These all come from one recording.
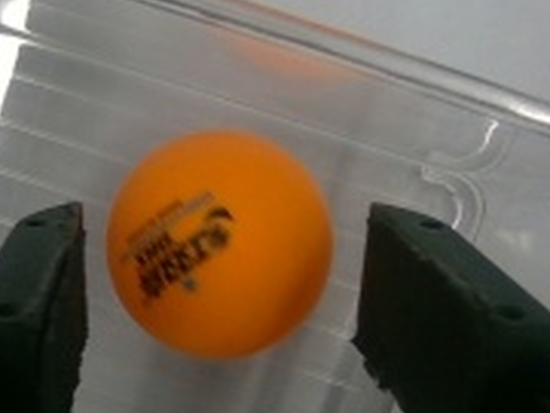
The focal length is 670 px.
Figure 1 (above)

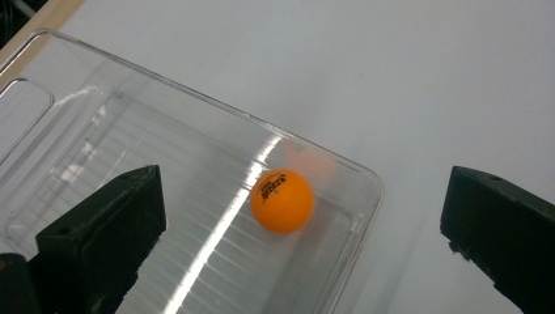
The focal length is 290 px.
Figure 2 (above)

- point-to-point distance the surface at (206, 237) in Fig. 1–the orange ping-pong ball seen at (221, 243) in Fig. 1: 0.2 cm
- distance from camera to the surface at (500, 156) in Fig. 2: 20.0 cm
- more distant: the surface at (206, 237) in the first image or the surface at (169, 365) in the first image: the surface at (169, 365) in the first image
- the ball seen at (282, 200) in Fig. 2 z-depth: 16.5 cm
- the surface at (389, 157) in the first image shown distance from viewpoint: 15.1 cm
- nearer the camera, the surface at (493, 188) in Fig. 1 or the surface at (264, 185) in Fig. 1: the surface at (264, 185) in Fig. 1
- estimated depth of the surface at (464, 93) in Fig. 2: 22.0 cm
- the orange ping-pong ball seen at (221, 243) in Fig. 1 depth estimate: 9.0 cm
